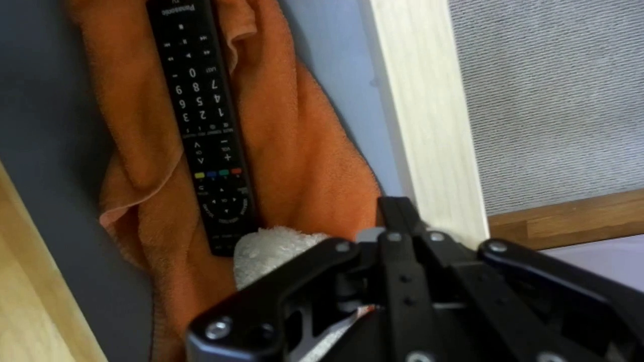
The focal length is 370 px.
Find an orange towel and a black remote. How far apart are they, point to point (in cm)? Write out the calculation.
Orange towel: at (312, 166), depth ~ 30.6 cm
Black remote: at (200, 116), depth ~ 28.7 cm
Gap in the image plane ~ 9.4 cm
Depth gap = 30.6 - 28.7 = 1.9 cm
Distance = sqrt(gap in the image plane**2 + depth gap**2) = sqrt(9.4**2 + 1.9**2) = 9.6 cm
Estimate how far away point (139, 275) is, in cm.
33.5
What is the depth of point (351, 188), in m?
0.31
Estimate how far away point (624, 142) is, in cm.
86.9
